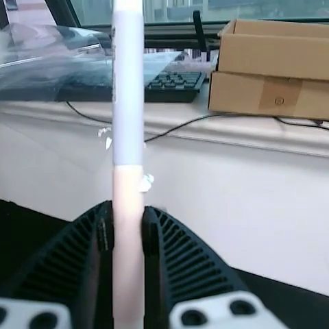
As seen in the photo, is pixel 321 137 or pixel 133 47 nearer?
pixel 133 47

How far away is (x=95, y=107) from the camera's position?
51.8 centimetres

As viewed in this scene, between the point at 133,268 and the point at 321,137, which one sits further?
the point at 321,137

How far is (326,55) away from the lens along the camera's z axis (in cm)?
35.0

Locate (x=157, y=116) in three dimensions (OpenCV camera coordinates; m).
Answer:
(-0.011, -0.072, 0.470)

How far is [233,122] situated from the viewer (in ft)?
1.43

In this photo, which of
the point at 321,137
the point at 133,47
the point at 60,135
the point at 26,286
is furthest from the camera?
the point at 60,135

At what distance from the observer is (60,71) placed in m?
0.57

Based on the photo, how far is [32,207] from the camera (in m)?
0.75

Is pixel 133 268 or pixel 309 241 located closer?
pixel 133 268

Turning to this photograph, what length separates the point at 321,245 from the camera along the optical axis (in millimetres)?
480

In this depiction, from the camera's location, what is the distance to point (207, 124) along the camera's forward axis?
0.44 m

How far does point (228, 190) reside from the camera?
0.50m

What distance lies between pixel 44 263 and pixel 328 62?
0.37 m

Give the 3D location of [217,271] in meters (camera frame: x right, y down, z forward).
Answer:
(0.016, 0.032, 0.096)

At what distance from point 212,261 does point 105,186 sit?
530mm

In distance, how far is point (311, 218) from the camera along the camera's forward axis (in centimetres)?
46.8

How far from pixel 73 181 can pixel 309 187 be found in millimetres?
437

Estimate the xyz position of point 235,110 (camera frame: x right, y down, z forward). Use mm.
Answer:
(94, -71, 421)

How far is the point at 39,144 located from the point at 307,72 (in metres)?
0.50

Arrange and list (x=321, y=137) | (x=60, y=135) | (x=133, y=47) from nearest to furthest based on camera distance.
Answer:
(x=133, y=47)
(x=321, y=137)
(x=60, y=135)

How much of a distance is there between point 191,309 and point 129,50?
0.339 feet

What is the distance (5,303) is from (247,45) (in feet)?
1.20
